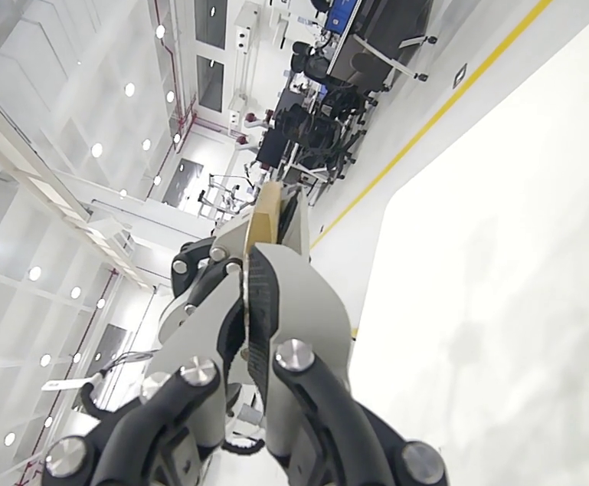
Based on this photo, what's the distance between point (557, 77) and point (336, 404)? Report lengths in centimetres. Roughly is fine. 47
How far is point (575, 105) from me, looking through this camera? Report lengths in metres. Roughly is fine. 0.38
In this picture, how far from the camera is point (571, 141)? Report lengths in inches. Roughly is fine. 14
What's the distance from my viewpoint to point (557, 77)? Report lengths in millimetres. 421
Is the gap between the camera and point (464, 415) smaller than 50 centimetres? Yep.
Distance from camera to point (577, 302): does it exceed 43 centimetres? Nope.
